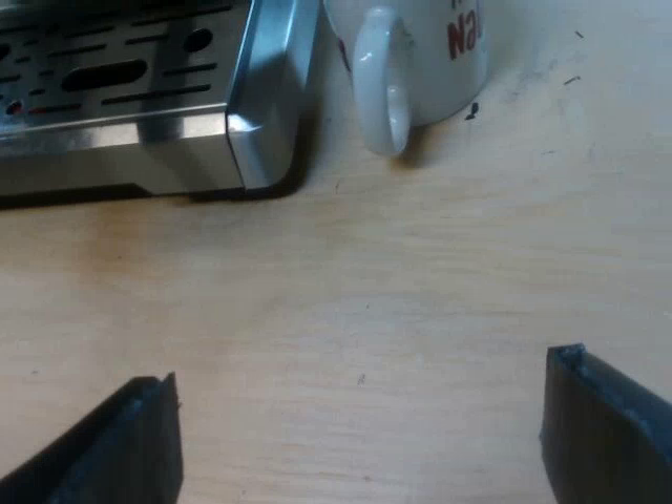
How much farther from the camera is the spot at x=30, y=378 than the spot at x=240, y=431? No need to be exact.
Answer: around 5 centimeters
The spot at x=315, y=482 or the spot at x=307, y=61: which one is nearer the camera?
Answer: the spot at x=315, y=482
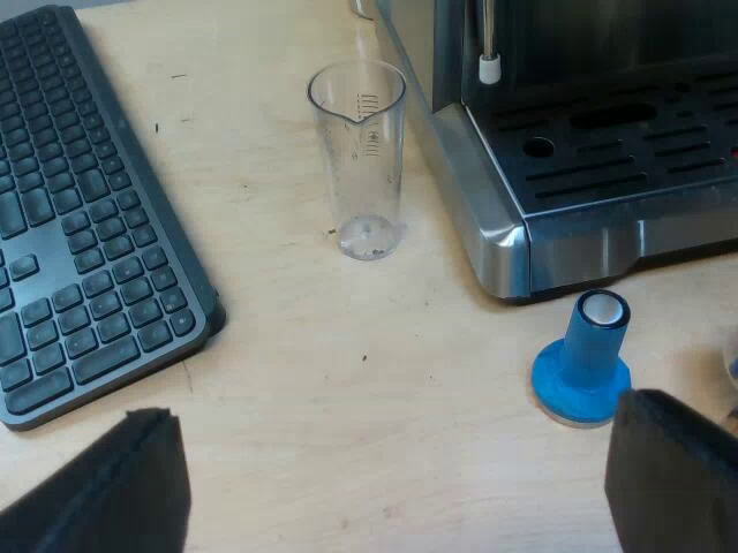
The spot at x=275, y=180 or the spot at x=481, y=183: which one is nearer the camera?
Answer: the spot at x=481, y=183
